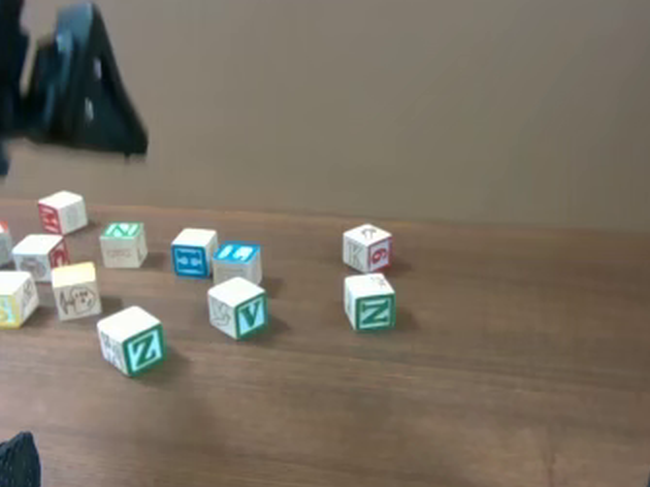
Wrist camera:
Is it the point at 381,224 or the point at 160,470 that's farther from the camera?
The point at 381,224.

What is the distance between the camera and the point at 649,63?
About 0.537 m.

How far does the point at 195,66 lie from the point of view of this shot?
About 0.603 m.

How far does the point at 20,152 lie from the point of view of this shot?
About 0.674 m.

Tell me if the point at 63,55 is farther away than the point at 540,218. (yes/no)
No.

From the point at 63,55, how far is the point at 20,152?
About 0.463 m.

